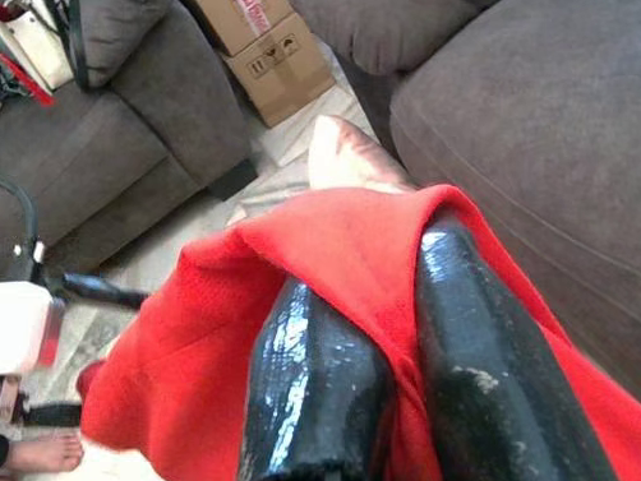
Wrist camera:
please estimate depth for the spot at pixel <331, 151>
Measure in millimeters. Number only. 797
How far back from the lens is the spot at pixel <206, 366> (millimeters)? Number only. 119
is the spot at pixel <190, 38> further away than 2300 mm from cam Nope.
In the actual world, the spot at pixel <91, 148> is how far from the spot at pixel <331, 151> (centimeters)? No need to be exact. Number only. 61
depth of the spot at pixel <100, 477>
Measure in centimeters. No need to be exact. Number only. 102
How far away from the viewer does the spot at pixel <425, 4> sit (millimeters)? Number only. 594
